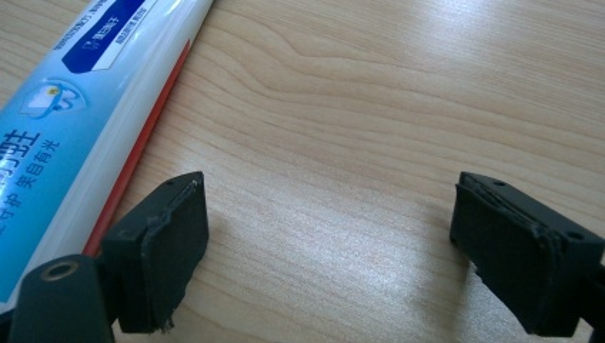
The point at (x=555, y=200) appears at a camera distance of 10.9 centimetres.
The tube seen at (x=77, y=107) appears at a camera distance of 9.1 centimetres.
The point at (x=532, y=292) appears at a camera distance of 6.1 centimetres.
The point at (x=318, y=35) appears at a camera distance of 15.1 centimetres.
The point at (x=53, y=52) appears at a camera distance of 10.2 centimetres.
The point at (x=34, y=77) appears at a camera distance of 9.4 centimetres.
